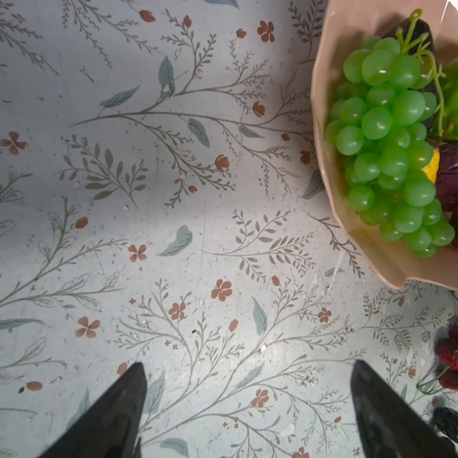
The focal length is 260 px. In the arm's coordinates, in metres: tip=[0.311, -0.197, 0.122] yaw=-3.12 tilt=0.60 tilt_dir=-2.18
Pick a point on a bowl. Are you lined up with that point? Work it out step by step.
Bowl: pixel (357, 20)
Where the gripper would land if it went straight down: (190, 302)
Gap right in the picture ≈ 0.120 m
Gap up in the picture ≈ 0.203 m
Picture right, in the arm's axes = (cos(yaw), sin(yaw)) = (cos(-3.12), sin(-3.12)) = (-1.000, -0.022)
Picture up, in the arm's axes = (-sin(yaw), cos(yaw)) = (0.022, -1.000)
Move = gap right × picture right + gap up × picture up = 0.120 × (-1.000, -0.022) + 0.203 × (0.022, -1.000) = (-0.116, -0.206) m
Goal = tip + move = (0.311, -0.197) + (-0.116, -0.206) = (0.195, -0.403) m
Length of the move = √((-0.116)² + (-0.206)²) = 0.236 m
Lined up (within 0.02 m)? 0.236 ≥ 0.02, so no
